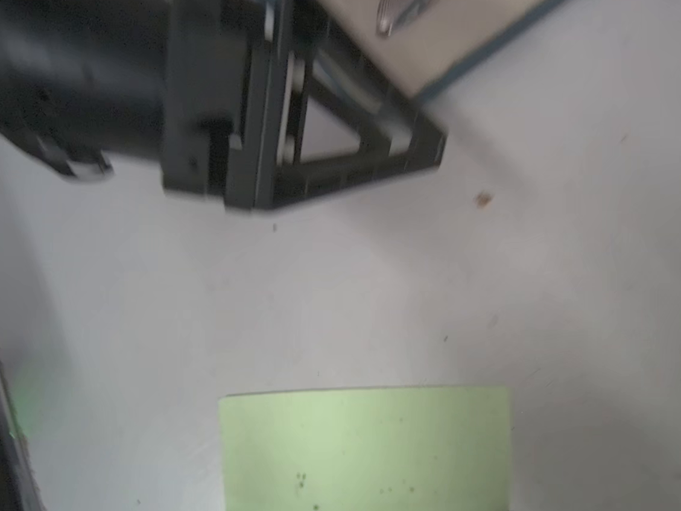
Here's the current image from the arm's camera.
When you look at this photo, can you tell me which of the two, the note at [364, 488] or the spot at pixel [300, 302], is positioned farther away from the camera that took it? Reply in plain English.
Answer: The spot at pixel [300, 302], I'd say.
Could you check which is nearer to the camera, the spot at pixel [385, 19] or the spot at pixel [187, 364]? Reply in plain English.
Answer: Pretty sure it's the spot at pixel [187, 364].
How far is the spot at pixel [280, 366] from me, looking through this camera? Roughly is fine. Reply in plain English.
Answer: 24 cm, roughly.
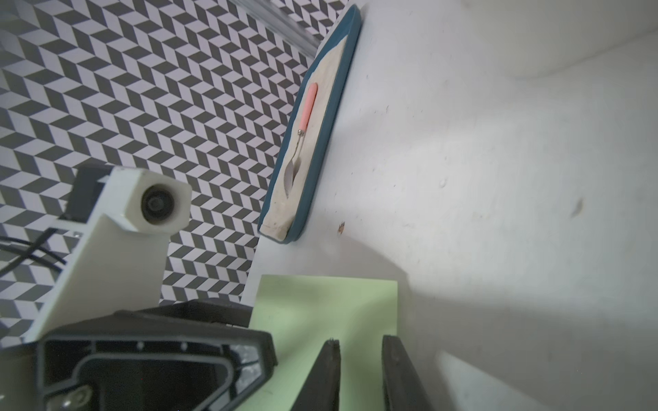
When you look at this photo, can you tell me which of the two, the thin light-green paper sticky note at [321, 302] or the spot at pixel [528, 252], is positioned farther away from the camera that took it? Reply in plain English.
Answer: The thin light-green paper sticky note at [321, 302], I'd say.
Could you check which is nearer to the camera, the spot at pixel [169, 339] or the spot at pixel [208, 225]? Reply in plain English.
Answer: Pretty sure it's the spot at pixel [169, 339].
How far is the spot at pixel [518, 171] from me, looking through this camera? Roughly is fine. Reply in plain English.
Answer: 8 cm, roughly.
